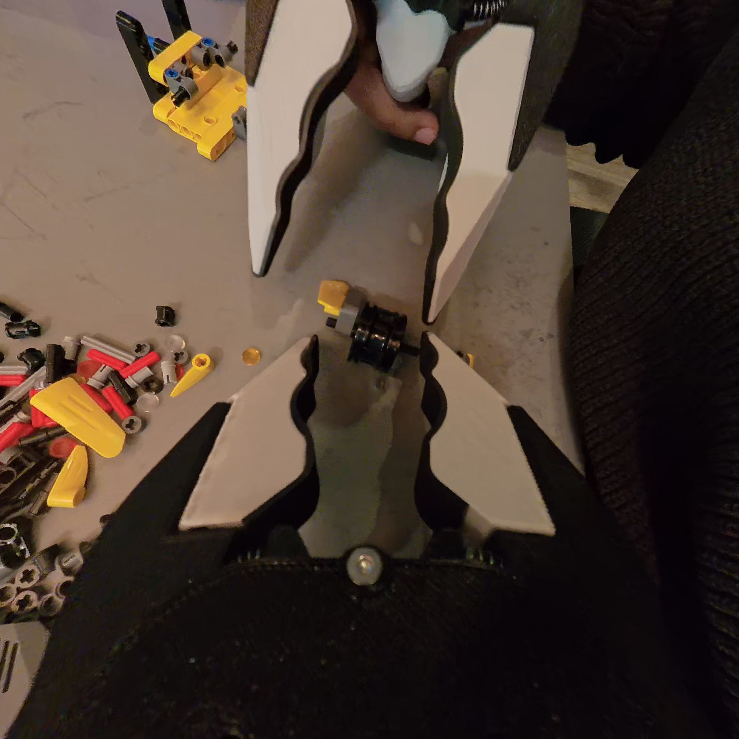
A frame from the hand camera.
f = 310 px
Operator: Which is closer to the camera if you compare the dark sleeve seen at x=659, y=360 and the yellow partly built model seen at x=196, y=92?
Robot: The dark sleeve
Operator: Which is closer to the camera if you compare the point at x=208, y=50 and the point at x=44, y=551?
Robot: The point at x=44, y=551
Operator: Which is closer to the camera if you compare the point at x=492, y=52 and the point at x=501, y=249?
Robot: The point at x=492, y=52
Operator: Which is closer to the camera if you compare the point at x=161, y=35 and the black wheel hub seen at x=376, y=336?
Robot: The black wheel hub seen at x=376, y=336
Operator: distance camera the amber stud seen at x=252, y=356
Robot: Approximately 15.0 cm
